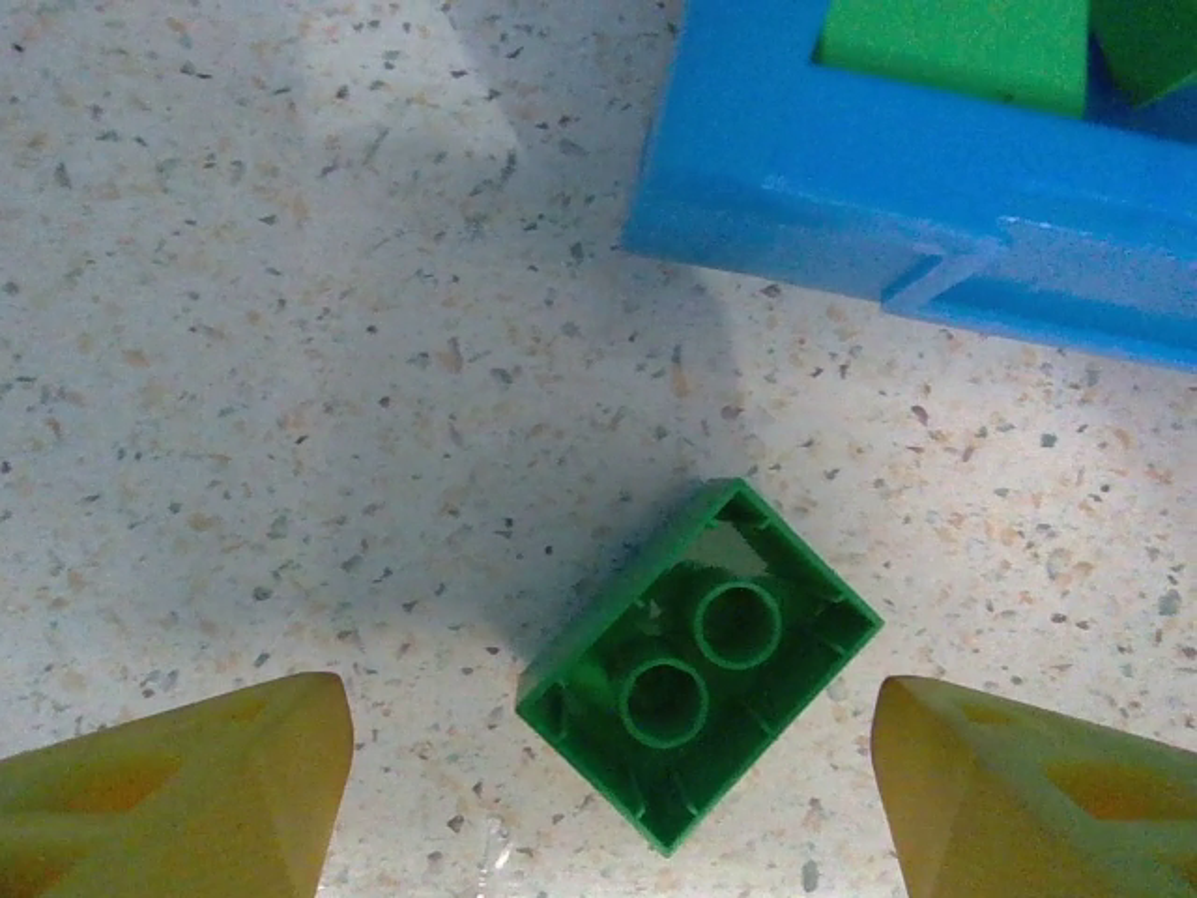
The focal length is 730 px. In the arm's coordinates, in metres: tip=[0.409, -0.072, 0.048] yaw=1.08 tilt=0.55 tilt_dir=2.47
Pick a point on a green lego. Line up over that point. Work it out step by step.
Green lego: pixel (696, 665)
Spot straight below the gripper: (595, 677)
Offset right in the image ≈ 0.017 m
Offset up in the image ≈ 0.001 m
Image right, in the arm's axes = (cos(yaw), sin(yaw)) = (cos(1.08), sin(1.08)) = (0.471, 0.882)
Image up, in the arm's axes = (-sin(yaw), cos(yaw)) = (-0.882, 0.471)
Move = offset right × image right + offset up × image up = 0.017 × (0.471, 0.882) + 0.001 × (-0.882, 0.471) = (0.007, 0.015) m
New position = tip + move = (0.409, -0.072) + (0.007, 0.015) = (0.416, -0.057) m
Length of the move = √(0.007² + 0.015²) = 0.017 m
Lined up before moving (within 0.02 m)? 0.017 < 0.02, so yes
